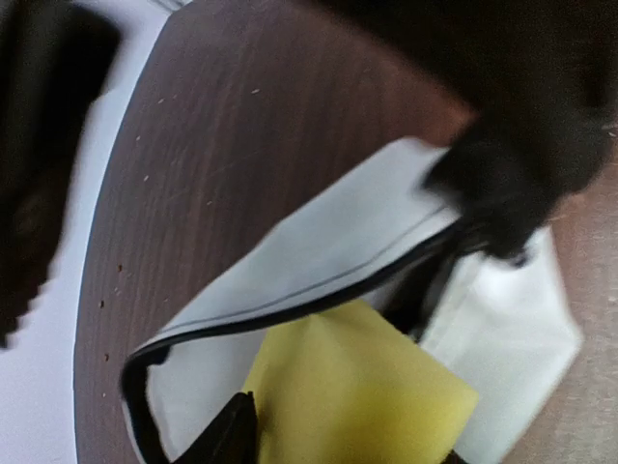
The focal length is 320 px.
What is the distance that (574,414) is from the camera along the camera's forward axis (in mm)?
110

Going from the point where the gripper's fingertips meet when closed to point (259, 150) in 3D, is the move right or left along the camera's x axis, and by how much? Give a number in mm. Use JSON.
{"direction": "left", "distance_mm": 46}

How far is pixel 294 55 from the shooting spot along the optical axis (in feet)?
0.816

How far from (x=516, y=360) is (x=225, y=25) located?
428mm

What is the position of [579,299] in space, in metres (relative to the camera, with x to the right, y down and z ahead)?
(0.127, 0.028, 0.121)

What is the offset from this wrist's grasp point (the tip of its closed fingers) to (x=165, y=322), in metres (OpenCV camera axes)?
(-0.139, 0.020, 0.175)

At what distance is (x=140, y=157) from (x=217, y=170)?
16.8 cm

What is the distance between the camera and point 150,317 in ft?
0.929

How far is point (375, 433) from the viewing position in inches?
2.01

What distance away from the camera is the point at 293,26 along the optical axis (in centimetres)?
26.0

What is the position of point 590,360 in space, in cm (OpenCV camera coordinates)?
(13.2, 5.7, 11.2)

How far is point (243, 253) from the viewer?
23.2 cm

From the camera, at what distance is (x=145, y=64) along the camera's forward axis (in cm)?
44.0

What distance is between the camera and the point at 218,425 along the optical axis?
0.233 ft

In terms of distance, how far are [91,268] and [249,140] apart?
0.321 m

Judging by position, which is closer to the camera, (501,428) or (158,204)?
(501,428)

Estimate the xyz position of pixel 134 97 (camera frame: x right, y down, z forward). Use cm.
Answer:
(-28.7, -22.7, 42.3)

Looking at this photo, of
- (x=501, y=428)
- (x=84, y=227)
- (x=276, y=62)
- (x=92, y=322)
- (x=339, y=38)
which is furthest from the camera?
(x=84, y=227)

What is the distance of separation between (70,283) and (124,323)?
213mm

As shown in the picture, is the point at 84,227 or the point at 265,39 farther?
the point at 84,227

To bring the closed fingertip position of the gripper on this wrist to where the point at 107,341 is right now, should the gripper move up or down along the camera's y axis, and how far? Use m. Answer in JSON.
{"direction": "down", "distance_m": 0.069}

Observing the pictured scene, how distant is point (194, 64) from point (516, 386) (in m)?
0.433

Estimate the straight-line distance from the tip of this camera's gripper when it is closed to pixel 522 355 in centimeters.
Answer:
10.3

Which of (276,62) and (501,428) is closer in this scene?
(501,428)

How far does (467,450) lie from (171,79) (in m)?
0.475

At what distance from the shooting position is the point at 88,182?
1.401ft

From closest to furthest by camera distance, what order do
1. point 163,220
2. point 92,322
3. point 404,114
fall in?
point 404,114
point 163,220
point 92,322
